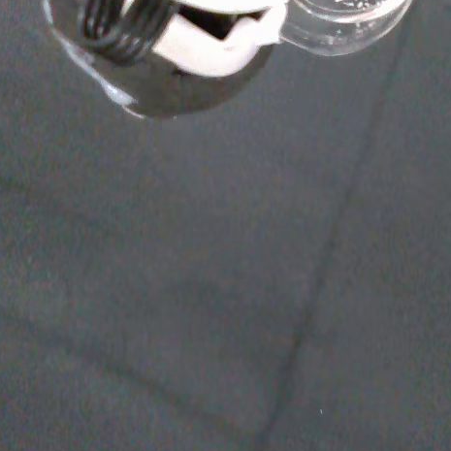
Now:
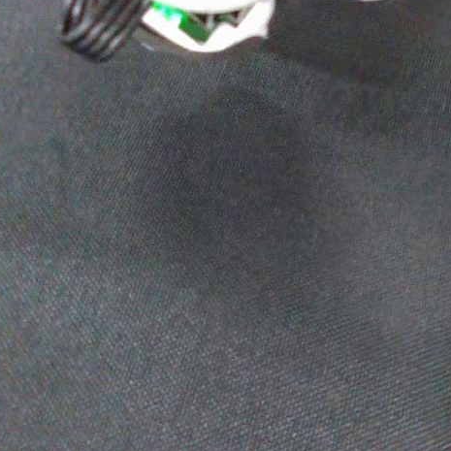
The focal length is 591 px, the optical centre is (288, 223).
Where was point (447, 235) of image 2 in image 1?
[265, 391]
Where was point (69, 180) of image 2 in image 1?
[123, 348]
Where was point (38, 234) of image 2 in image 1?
[110, 370]
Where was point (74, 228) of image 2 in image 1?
[123, 370]
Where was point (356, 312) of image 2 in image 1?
[225, 419]
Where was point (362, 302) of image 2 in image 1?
[228, 415]
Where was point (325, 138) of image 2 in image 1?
[227, 341]
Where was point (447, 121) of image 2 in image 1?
[276, 340]
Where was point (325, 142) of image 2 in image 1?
[227, 343]
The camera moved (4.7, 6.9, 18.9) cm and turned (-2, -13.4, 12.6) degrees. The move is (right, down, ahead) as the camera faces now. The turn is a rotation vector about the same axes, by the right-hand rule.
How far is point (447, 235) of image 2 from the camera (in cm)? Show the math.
In image 1: (265, 391)
Lens distortion: small
With the camera's turn undone = (265, 391) rotated by (2, 13.4, -12.6) degrees = (439, 359)
Parallax in y = 359 − 235 = 124 px
Pixels from centre = 359 − 223 = 136 px
Depth = (focal length × move down − pixels from centre × move ahead) ÷ parallax = (591 × 6.9 − 136 × 18.9) ÷ 124 = (4077.9 − 2570.4) ÷ 124 = 1507.5 ÷ 124 = 12.2 cm
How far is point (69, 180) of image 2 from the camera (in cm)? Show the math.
In image 1: (123, 348)
Lens distortion: small
With the camera's turn undone = (123, 348) rotated by (2, 13.4, -12.6) degrees = (292, 340)
Parallax in x = 292 − 69 = 223 px
Pixels from centre = 292 − 288 = 4 px
Depth = (focal length × move right − pixels from centre × move ahead) ÷ parallax = (591 × 4.7 − 4 × 18.9) ÷ 223 = (2777.7 − 75.6) ÷ 223 = 2702.1 ÷ 223 = 12.1 cm
